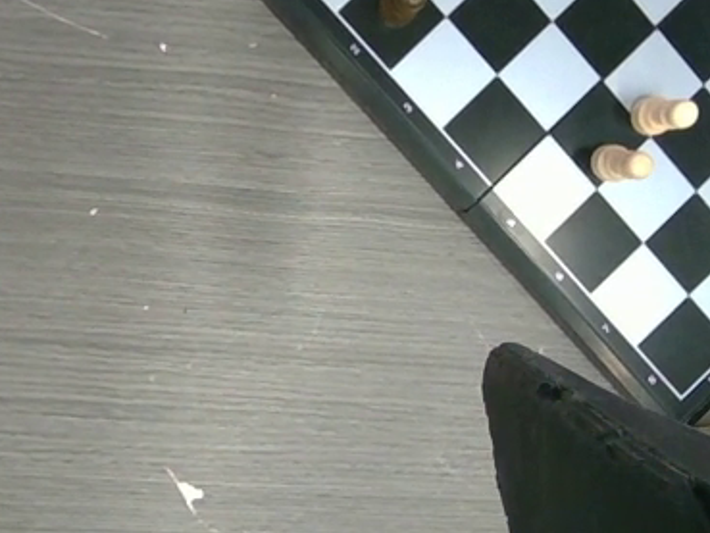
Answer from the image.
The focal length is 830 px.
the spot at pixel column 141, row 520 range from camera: 35.0 centimeters.
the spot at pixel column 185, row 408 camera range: 34.9 centimeters.
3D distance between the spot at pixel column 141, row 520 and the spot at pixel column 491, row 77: 23.7 centimeters.
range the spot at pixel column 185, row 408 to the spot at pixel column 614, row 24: 23.9 centimeters.
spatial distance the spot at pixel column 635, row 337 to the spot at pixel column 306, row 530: 16.5 centimeters.
